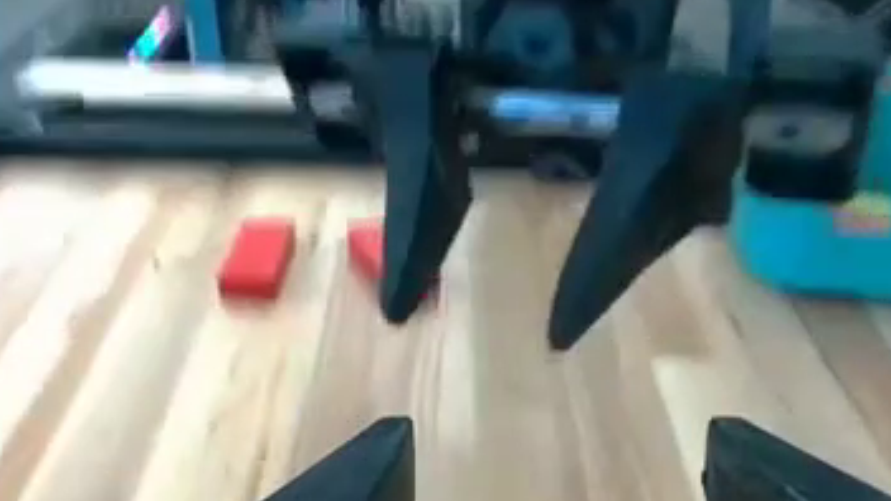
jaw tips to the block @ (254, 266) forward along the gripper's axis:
315 mm
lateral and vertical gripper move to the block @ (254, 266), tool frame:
left: 137 mm / down: 67 mm
